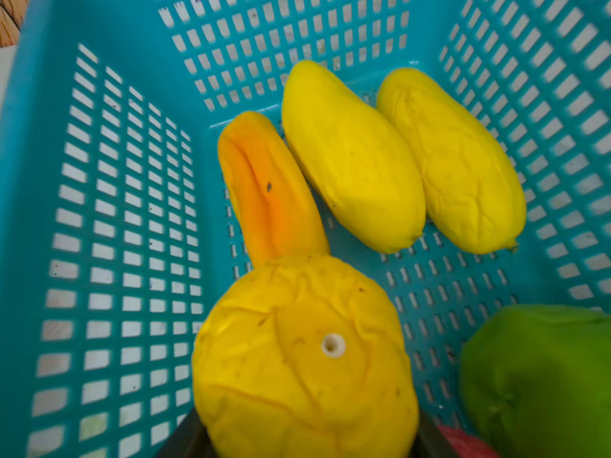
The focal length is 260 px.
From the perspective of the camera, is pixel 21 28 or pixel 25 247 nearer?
pixel 25 247

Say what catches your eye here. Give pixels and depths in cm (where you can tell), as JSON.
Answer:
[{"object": "green fruit", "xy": [565, 376], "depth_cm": 8.5}, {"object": "red fruit", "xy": [463, 446]}, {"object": "elongated orange fruit", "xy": [268, 187], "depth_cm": 14.2}, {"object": "round yellow fruit", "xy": [304, 349], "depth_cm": 6.1}]

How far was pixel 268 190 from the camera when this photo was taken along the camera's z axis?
141 millimetres

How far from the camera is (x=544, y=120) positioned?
0.433 ft

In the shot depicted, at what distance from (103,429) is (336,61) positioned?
0.242 meters

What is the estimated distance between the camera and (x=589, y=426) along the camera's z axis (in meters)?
0.077

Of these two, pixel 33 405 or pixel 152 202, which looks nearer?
pixel 33 405

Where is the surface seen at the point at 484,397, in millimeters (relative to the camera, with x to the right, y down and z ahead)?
(78, 68, 108)

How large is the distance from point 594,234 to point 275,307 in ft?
0.497

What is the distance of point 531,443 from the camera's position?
88 millimetres

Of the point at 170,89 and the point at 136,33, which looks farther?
the point at 170,89

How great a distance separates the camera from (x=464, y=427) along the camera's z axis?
5.10 inches

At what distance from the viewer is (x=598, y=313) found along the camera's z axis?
100 millimetres

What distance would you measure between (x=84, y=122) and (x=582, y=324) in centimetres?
23.1

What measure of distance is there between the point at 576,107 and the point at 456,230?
0.071 metres

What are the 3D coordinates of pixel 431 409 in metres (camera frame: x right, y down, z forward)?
(0.068, 0.091, 0.135)

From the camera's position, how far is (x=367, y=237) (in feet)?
0.459

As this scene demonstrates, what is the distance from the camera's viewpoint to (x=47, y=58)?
0.121 m
